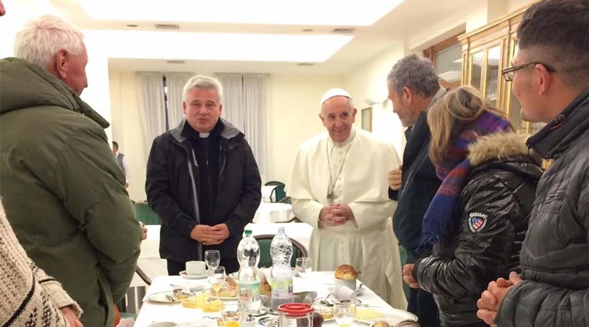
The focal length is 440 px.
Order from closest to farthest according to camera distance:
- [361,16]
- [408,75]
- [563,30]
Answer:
[563,30], [408,75], [361,16]

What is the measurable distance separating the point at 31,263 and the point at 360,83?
7.70m

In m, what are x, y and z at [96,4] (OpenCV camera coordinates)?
(-2.07, -1.66, 4.61)

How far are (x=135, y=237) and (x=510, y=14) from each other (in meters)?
2.94

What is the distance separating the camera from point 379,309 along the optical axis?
1.87 meters

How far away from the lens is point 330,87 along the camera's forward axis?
928cm

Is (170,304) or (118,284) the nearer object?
(118,284)

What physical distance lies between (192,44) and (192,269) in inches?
190

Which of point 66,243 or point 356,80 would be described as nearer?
point 66,243

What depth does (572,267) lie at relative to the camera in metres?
0.96

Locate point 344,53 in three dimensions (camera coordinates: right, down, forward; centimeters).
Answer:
(79, -173, 692)

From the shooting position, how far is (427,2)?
14.5 ft

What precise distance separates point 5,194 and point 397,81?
1854 millimetres

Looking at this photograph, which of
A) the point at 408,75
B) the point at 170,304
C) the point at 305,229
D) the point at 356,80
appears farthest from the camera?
the point at 356,80

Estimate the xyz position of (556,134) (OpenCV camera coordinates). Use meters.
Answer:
(0.63, -0.07, 1.05)

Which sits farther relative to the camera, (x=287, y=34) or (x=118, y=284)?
(x=287, y=34)

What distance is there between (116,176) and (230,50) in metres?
5.65

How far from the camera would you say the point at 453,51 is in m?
5.34

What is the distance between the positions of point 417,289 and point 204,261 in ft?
3.96

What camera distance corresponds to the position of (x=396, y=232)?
2.25 m

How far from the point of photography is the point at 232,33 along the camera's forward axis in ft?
18.9

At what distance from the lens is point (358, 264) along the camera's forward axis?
9.09 feet

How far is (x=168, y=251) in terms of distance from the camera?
8.41ft
